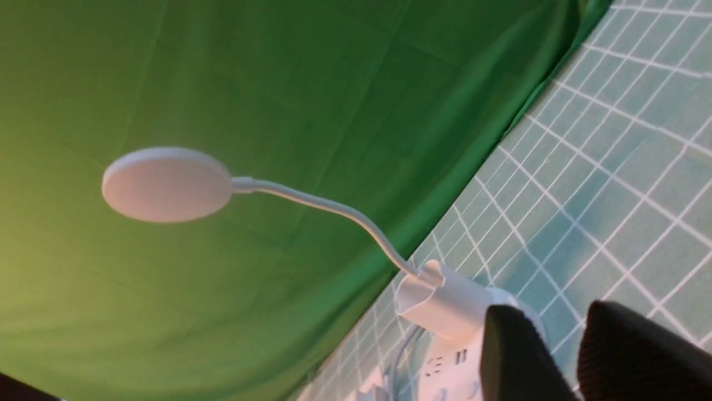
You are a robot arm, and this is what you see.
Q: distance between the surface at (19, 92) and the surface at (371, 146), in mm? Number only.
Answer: 424
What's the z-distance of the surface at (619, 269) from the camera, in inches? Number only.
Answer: 14.4
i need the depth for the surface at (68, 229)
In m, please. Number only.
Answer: 0.672
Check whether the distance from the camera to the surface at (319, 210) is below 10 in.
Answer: Nope.
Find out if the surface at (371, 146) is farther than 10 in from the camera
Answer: Yep.
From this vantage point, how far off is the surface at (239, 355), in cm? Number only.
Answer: 76.6
